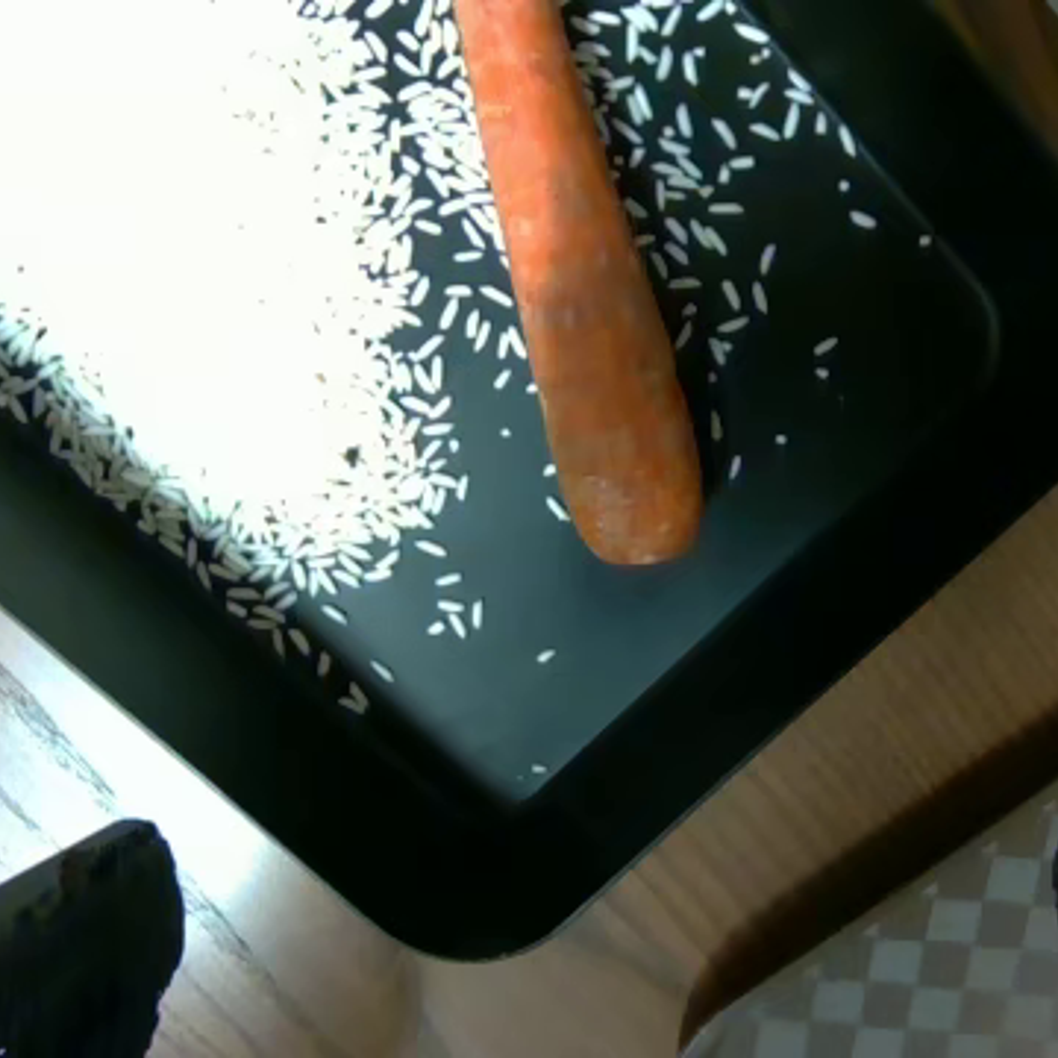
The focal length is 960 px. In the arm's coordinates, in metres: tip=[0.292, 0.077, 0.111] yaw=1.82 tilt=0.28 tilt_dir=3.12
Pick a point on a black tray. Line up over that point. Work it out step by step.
Black tray: at (401, 792)
Going straight down, the gripper lands at: (568, 583)
Offset right in the picture ≈ -0.038 m
Offset up in the picture ≈ -0.048 m
Picture right, in the arm's axes = (cos(yaw), sin(yaw)) = (cos(1.82), sin(1.82)) = (-0.247, 0.969)
Picture up, in the arm's axes = (-sin(yaw), cos(yaw)) = (-0.969, -0.247)
Move = offset right × picture right + offset up × picture up = -0.038 × (-0.247, 0.969) + (-0.048) × (-0.969, -0.247) = (0.056, -0.025) m
Goal = tip + move = (0.292, 0.077) + (0.056, -0.025) = (0.348, 0.052) m
Distance to move = √(0.056² + (-0.025)²) = 0.061 m
Lined up to begin with (within 0.02 m)? 0.061 ≥ 0.02, so no
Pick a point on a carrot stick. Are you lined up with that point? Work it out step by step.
Carrot stick: at (601, 357)
Going straight down, the gripper lands at: (568, 583)
Offset right in the picture ≈ 0.005 m
Offset up in the picture ≈ 0.049 m
Picture right, in the arm's axes = (cos(yaw), sin(yaw)) = (cos(1.82), sin(1.82)) = (-0.247, 0.969)
Picture up, in the arm's axes = (-sin(yaw), cos(yaw)) = (-0.969, -0.247)
Move = offset right × picture right + offset up × picture up = 0.005 × (-0.247, 0.969) + 0.049 × (-0.969, -0.247) = (-0.049, -0.007) m
Goal = tip + move = (0.292, 0.077) + (-0.049, -0.007) = (0.243, 0.070) m
Distance to move = √((-0.049)² + (-0.007)²) = 0.049 m
Lined up (within 0.02 m)? 0.049 ≥ 0.02, so no
